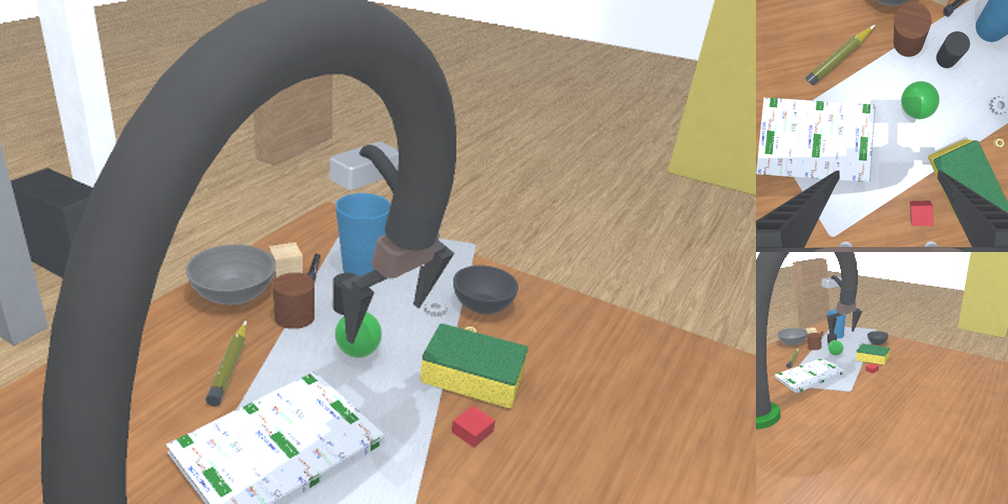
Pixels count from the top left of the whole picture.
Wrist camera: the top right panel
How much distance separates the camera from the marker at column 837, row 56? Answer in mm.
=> I'd say 259 millimetres.
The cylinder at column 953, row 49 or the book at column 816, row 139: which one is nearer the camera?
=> Should be the cylinder.
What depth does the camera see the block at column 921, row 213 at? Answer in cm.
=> Close to 23.9 centimetres.
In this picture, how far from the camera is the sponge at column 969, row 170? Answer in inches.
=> About 8.4 inches.
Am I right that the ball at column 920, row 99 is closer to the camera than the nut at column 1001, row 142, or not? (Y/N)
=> Y
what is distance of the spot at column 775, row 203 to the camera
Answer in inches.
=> Looks like 10.7 inches.
